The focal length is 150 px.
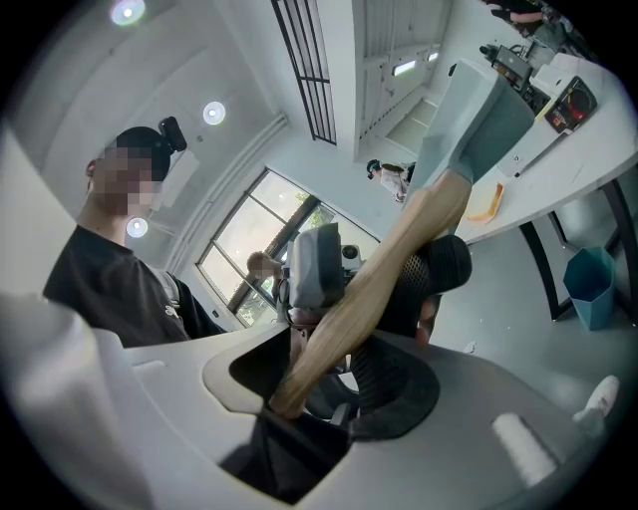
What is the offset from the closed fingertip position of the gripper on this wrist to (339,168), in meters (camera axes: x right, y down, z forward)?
(0.427, -1.926, 2.997)

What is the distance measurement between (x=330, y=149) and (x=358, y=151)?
2.171ft

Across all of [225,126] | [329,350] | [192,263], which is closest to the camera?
[329,350]

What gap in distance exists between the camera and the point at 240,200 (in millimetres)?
3622

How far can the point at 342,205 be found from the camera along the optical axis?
3.03 meters

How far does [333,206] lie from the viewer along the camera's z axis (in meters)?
3.12

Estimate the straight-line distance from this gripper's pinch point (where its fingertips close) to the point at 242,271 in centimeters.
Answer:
383.3

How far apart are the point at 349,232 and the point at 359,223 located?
0.30 m

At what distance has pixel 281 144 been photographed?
11.262 ft

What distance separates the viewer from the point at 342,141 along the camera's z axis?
267.3cm

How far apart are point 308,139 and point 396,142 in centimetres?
216.9

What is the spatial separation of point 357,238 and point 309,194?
4.873 feet

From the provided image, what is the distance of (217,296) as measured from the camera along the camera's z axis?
3.39 metres

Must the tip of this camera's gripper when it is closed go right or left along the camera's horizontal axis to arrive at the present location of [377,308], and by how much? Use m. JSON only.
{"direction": "right", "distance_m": 0.035}

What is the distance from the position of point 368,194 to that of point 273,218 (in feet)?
7.17

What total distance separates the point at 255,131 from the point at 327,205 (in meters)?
2.76

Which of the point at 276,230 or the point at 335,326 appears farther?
the point at 276,230

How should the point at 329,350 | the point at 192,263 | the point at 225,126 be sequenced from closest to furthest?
1. the point at 329,350
2. the point at 225,126
3. the point at 192,263

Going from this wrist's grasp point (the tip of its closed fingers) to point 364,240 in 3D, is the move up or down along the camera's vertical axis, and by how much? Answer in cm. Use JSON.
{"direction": "up", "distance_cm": 30.6}

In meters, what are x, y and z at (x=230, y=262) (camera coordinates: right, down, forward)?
(-2.254, 0.252, 3.449)

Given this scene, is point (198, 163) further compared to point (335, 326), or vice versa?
point (198, 163)

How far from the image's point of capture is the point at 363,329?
6.9cm

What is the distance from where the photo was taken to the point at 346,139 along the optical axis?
8.393 ft

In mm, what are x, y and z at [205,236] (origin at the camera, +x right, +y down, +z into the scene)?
(-3116, -431, 3503)

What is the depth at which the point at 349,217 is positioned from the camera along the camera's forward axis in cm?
308.9

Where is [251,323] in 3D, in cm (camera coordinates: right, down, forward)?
(-172.0, 177.0, 336.7)
